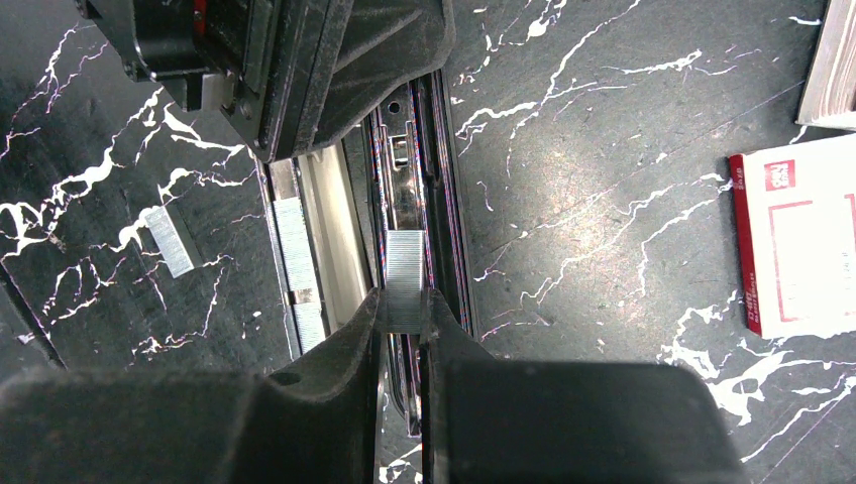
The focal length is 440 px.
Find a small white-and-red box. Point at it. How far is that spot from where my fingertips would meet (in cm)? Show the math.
Where the fingertips would meet: at (405, 298), depth ≈ 14.9 cm
Small white-and-red box: at (794, 180), depth ≈ 15.0 cm
Ahead = object depth - fingertip depth = 15.0 - 14.9 = 0.1 cm
Right of the fingertips ≈ 13.5 cm
Down from the fingertips ≈ -4.0 cm
Distance = √(ahead² + right² + down²) = √(0.1² + 13.5² + (-4.0)²) = 14.1 cm
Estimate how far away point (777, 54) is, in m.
0.156
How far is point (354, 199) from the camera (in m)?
0.189
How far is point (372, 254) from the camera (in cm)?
19.1
